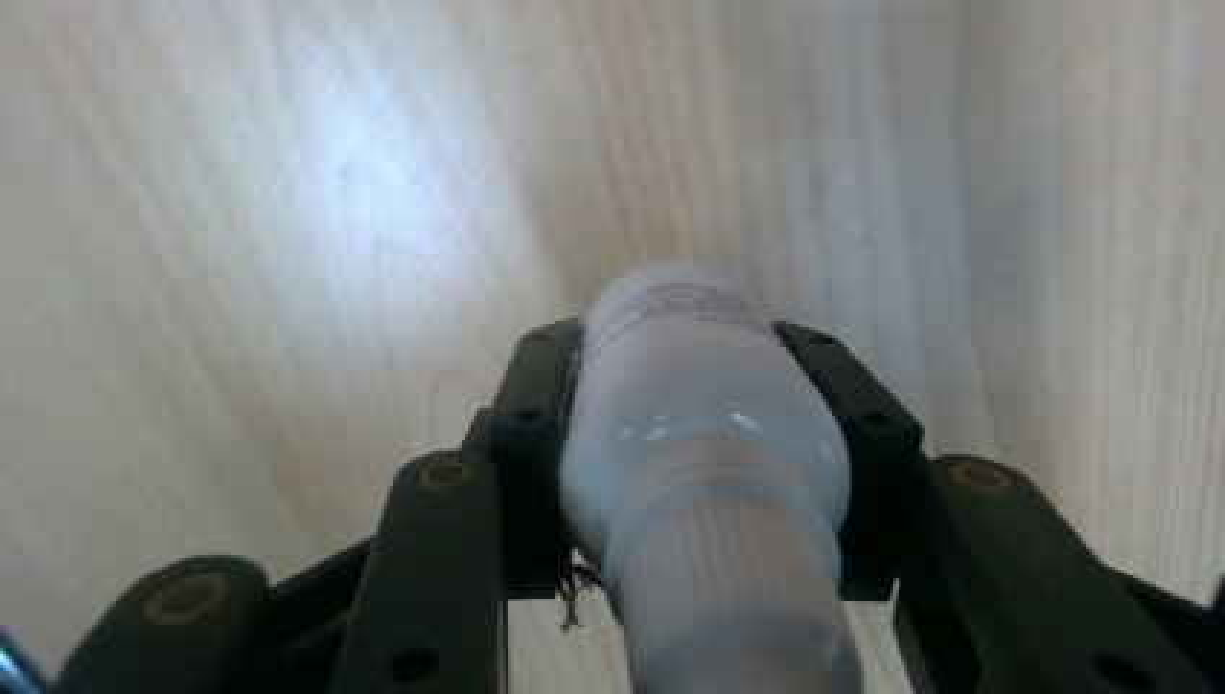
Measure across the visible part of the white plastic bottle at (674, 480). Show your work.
Actual size ≈ 3.3 cm
Endpoints: (561, 486), (847, 471)
Apparent size = sqrt((847 - 561)^2 + (486 - 471)^2) = 286 px
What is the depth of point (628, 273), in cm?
12.5
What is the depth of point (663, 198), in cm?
12.1
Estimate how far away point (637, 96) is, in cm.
11.4
